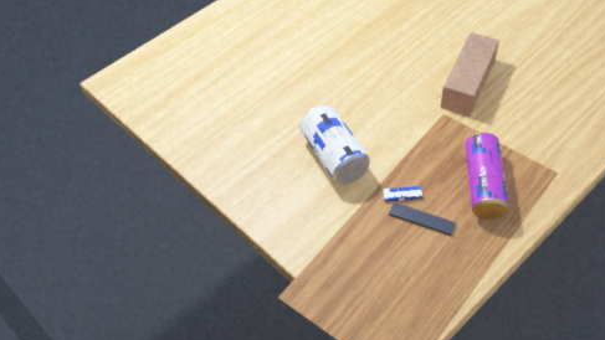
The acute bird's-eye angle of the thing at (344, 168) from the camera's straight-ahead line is 22 deg.
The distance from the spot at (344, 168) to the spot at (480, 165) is 0.203 meters.
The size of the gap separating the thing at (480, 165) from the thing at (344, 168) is 0.150 meters.
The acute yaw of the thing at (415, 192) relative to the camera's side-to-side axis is 4 deg.
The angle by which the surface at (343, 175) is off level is 90 deg.
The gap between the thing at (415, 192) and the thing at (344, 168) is 0.038 meters.
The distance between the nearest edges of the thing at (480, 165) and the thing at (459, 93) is 0.075 meters.
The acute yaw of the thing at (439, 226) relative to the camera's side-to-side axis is 25 deg.
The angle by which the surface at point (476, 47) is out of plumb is 90 deg.
